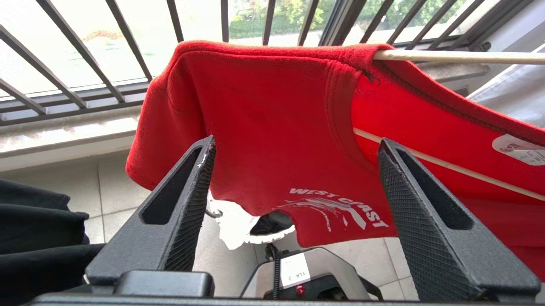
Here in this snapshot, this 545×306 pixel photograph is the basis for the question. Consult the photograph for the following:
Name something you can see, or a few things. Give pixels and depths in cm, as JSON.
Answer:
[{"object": "basket", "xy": [239, 231], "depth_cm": 90.2}]

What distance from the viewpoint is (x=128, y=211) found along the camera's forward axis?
1.258m
